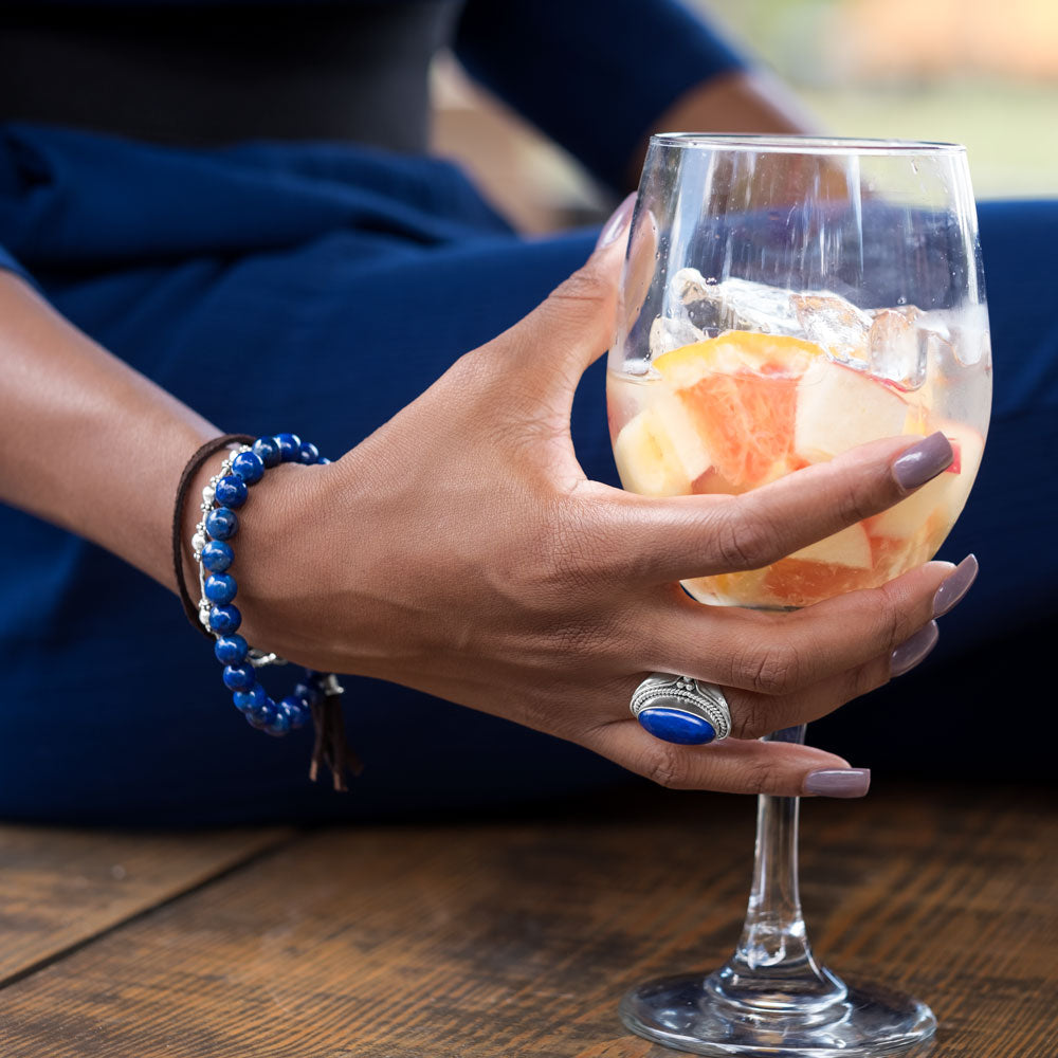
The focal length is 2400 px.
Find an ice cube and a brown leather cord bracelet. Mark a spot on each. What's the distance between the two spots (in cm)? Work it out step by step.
Ice cube: at (732, 304), depth ≈ 52.3 cm
Brown leather cord bracelet: at (328, 685), depth ≈ 62.2 cm
Gap in the image plane ≈ 13.2 cm
Depth gap = 62.2 − 52.3 = 9.9 cm
Straight-line distance = √(gap in the image plane² + depth gap²) = √(13.2² + 9.9²) = 16.5 cm
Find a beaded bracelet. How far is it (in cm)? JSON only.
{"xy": [229, 615], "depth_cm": 57.0}
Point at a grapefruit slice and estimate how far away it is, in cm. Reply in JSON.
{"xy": [742, 399], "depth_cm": 51.2}
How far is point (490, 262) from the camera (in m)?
0.709
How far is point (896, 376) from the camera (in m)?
0.517
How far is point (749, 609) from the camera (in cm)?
53.5
